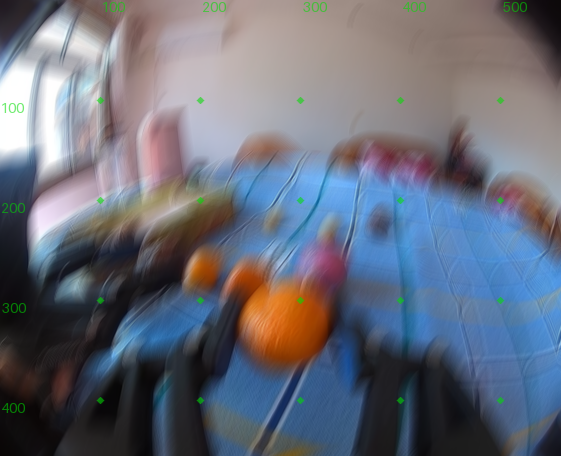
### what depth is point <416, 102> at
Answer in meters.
2.48 m

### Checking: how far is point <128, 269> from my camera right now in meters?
0.20 m

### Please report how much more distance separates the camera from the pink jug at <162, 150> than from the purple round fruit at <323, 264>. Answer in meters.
0.26 m

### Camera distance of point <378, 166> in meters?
2.18 m

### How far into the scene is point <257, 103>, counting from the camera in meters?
2.17 m

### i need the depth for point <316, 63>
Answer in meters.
2.03 m

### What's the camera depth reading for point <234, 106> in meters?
2.13 m

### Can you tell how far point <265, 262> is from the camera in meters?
0.25 m

